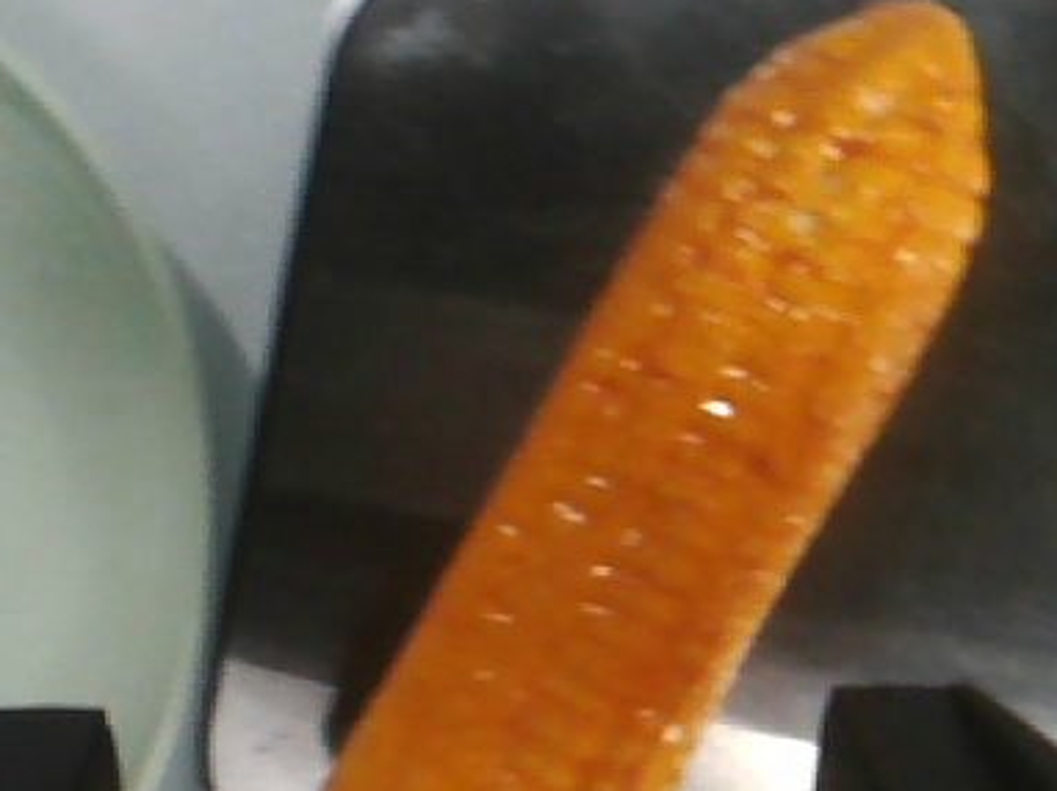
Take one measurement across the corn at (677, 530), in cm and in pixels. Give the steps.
Actual span ≈ 3.4 cm
Endpoints: (519, 445), (782, 587)
Span in pixels = √((782 − 519)² + (587 − 445)²) = 299 px
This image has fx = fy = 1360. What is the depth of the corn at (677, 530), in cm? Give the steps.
Depth = focal length × actual span ÷ span in pixels = 1360 × 3.4 ÷ 299 = 15.5 cm
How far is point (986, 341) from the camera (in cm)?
18.2
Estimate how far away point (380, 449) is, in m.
0.197
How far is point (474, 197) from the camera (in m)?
0.194
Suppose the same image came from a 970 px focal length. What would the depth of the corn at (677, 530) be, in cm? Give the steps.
Depth = focal length × actual span ÷ span in pixels = 970 × 3.4 ÷ 299 = 11.0 cm
